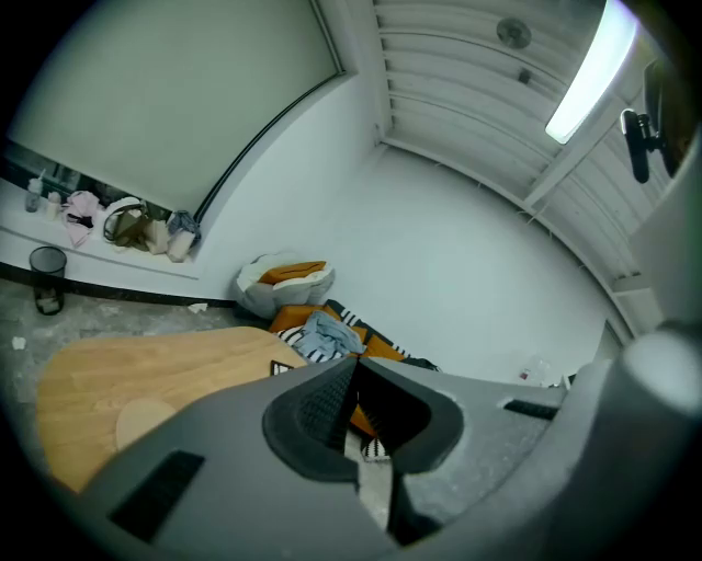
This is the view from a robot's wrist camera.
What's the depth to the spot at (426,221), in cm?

164.1 cm.

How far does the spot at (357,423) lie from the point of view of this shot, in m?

0.871 m.

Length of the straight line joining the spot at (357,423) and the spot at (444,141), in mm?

2829 mm.

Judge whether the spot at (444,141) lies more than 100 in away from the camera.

No.

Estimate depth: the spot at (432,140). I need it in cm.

157.4 cm.

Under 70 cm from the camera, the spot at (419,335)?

No.

